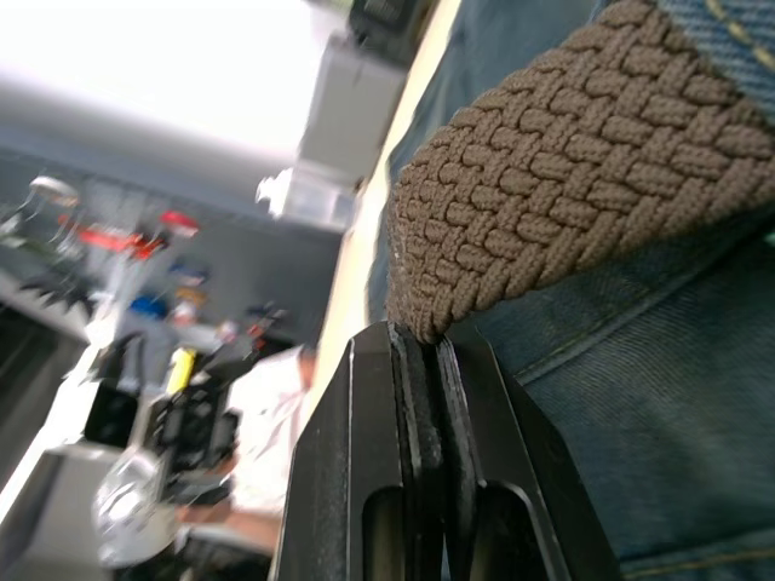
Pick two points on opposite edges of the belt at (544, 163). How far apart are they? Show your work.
Physical size ≈ 5.6 cm
Edges: (389, 228), (734, 85)
Size in pixels = sqrt((734 - 389)^2 + (228 - 85)^2) = 373 px
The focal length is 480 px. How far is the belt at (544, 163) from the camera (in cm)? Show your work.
Depth = focal length * physical size / size in pixels = 480 * 5.6 / 373 = 7.2 cm
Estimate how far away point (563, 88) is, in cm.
7.0
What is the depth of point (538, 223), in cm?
6.8
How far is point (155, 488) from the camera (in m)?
0.34
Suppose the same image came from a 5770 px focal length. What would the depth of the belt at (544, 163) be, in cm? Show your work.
Depth = focal length * physical size / size in pixels = 5770 * 5.6 / 373 = 86.6 cm
